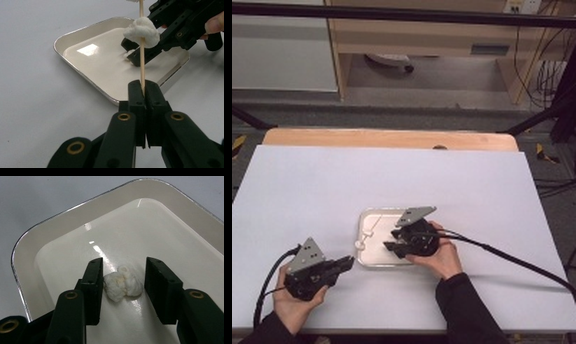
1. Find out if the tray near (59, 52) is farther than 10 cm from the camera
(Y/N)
Y
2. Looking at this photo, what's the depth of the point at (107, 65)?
Somewhere near 20.9 cm.
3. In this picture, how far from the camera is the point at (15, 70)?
It's roughly 19.7 cm from the lens.
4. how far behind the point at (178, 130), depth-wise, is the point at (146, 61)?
Roughly 14.1 cm farther from the camera.
